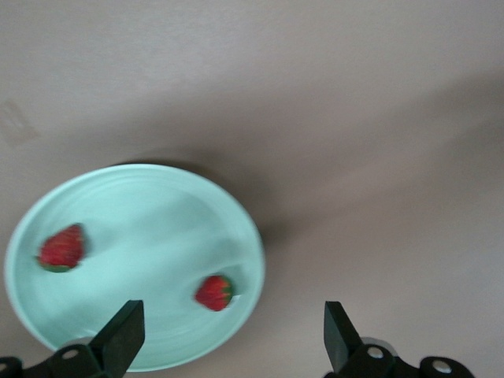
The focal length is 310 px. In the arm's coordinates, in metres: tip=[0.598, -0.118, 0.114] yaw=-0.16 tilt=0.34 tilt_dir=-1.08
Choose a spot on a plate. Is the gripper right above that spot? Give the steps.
Plate: at (150, 229)
Spot straight below the gripper: (215, 220)
Offset right in the image ≈ -0.056 m
Offset up in the image ≈ -0.003 m
Image right, in the arm's axes = (cos(yaw), sin(yaw)) = (cos(-0.16), sin(-0.16)) = (0.987, -0.159)
Image up, in the arm's axes = (-sin(yaw), cos(yaw)) = (0.159, 0.987)
Move = offset right × image right + offset up × image up = -0.056 × (0.987, -0.159) + (-0.003) × (0.159, 0.987) = (-0.056, 0.006) m
Target = tip + move = (0.598, -0.118) + (-0.056, 0.006) = (0.542, -0.112) m
Distance to move = √((-0.056)² + 0.006²) = 0.056 m
Lined up (within 0.02 m)? 0.056 ≥ 0.02, so no
